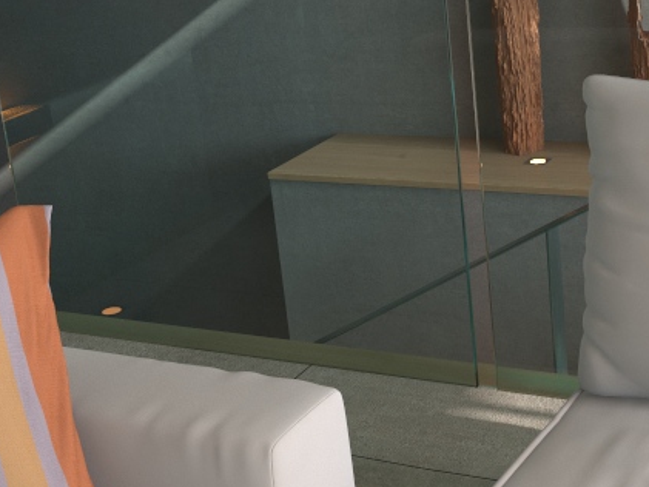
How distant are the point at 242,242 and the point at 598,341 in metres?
1.40

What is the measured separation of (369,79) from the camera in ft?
9.94

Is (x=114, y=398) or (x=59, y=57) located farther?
(x=59, y=57)

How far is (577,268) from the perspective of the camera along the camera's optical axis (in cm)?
293

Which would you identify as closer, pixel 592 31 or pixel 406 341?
pixel 592 31

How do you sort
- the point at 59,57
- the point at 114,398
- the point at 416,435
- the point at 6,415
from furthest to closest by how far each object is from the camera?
the point at 59,57 > the point at 416,435 > the point at 114,398 > the point at 6,415

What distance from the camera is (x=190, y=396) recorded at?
6.23 feet

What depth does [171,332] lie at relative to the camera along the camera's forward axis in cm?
358

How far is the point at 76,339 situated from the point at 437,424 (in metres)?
1.17

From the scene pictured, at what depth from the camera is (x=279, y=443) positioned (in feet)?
5.81

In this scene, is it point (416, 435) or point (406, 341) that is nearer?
point (416, 435)

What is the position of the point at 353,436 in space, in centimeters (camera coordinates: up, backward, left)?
(-42, -300, -6)

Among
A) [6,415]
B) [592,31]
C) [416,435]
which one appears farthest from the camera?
[416,435]

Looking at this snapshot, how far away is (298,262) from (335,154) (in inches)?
12.2

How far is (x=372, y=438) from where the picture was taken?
298 centimetres

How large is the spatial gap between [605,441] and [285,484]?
0.52 metres

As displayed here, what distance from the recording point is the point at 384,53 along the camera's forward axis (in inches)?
118

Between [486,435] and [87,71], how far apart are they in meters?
1.36

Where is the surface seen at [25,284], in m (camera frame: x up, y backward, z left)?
(-0.06, -1.86, 0.41)

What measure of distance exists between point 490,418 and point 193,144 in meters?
0.99

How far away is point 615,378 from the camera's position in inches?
83.9

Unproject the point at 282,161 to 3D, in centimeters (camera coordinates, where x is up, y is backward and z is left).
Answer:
(20, -322, 10)

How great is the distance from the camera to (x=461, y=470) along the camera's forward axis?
2.80m
